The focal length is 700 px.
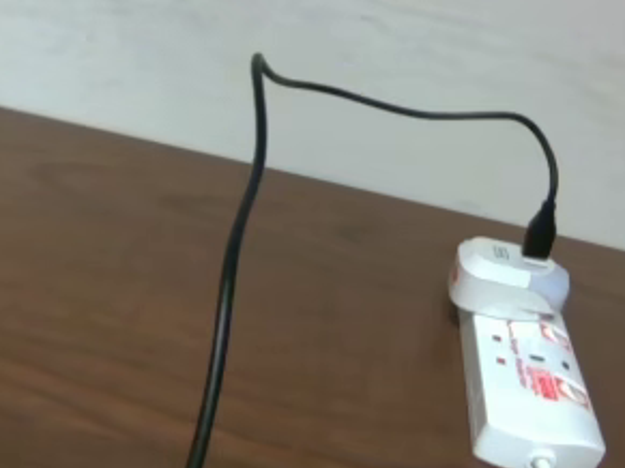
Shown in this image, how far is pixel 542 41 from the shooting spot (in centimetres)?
56.5

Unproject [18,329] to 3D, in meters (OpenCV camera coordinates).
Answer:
(-0.159, 0.052, 0.368)

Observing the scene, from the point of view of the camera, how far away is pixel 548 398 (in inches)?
14.23

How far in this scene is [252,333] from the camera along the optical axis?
1.322ft

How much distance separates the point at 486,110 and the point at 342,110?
12.0 centimetres

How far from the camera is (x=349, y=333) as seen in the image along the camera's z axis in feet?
1.380

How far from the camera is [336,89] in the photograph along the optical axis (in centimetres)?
59.3

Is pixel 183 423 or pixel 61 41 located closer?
pixel 183 423

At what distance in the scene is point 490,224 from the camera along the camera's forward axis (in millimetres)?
603

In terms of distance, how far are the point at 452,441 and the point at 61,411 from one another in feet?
0.638

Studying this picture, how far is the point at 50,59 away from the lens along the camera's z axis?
60.2cm

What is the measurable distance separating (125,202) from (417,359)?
24.8cm

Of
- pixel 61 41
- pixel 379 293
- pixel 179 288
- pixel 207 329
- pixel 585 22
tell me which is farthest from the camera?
pixel 61 41

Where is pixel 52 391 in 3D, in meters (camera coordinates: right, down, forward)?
(-0.127, 0.077, 0.332)

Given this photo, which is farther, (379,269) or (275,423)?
(379,269)

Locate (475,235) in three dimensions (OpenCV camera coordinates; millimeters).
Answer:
(134, 2, 580)

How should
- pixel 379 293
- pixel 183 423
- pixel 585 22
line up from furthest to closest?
1. pixel 585 22
2. pixel 379 293
3. pixel 183 423

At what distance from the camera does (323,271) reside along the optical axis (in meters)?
0.480

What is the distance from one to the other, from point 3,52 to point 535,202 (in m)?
0.485

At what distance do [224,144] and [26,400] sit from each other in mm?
345

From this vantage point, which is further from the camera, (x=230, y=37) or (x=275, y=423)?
(x=230, y=37)

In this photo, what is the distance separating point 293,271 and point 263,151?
172 mm

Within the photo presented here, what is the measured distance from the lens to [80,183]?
0.528m
